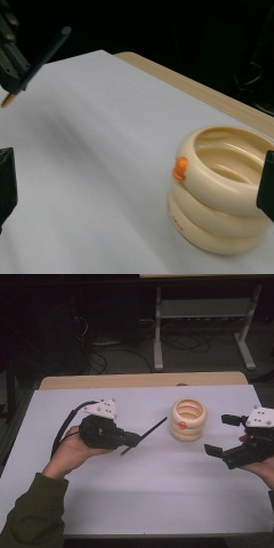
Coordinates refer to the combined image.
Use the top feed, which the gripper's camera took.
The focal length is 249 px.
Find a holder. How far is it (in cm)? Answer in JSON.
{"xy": [218, 188], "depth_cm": 19.6}
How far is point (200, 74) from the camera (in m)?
1.470
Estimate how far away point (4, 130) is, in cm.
41.7
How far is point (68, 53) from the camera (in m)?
1.014
